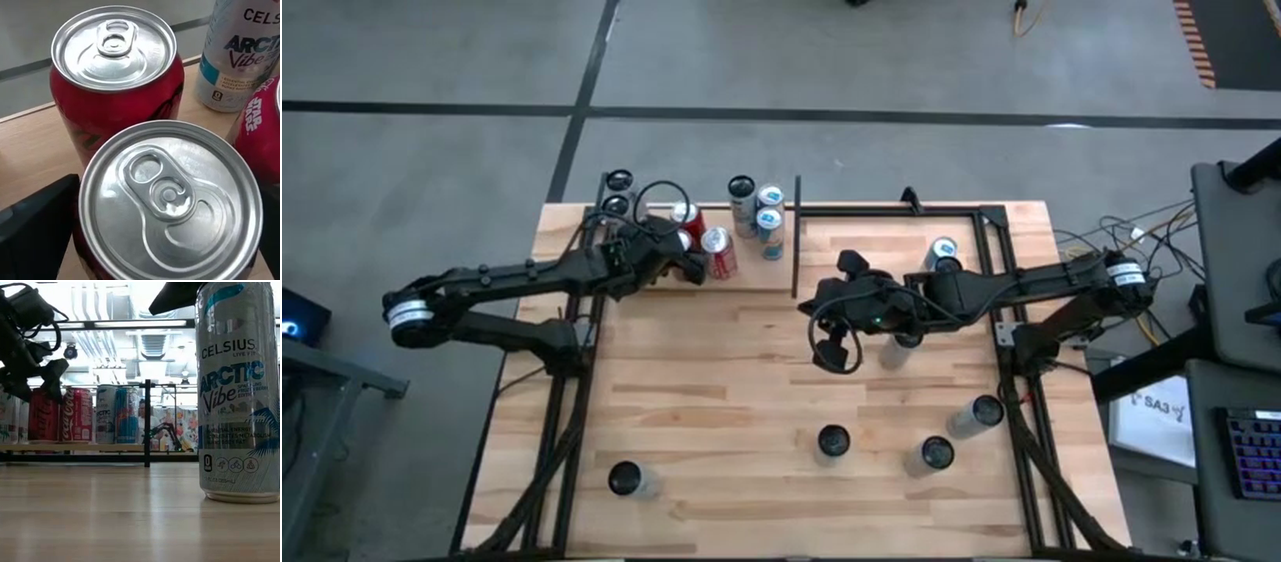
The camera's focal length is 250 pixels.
[INFO] the red can near x=170, y=193 separation from fingertips: 4 cm
